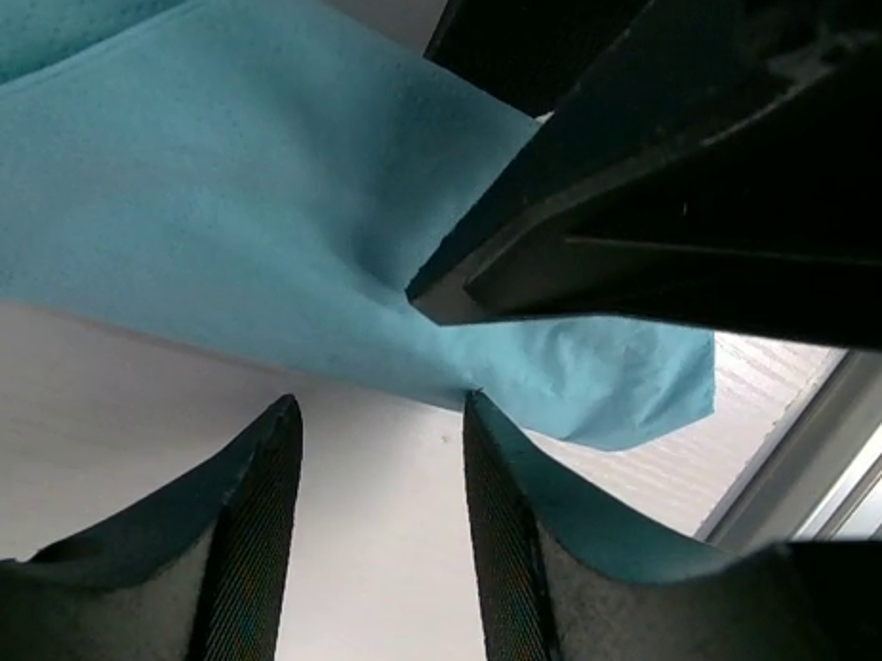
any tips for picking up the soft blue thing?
pinch a fold or an edge of it gently and lift slowly so it doesn't slip out.

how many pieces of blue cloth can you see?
just one

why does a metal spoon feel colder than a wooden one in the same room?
metal conducts heat away from your hand faster than wood does, so it feels colder even at the same temperature.

How far is the napkin at (210,181) from my fingertips in millimeters? Number only.
58

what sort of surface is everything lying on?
a pale, whitish surface

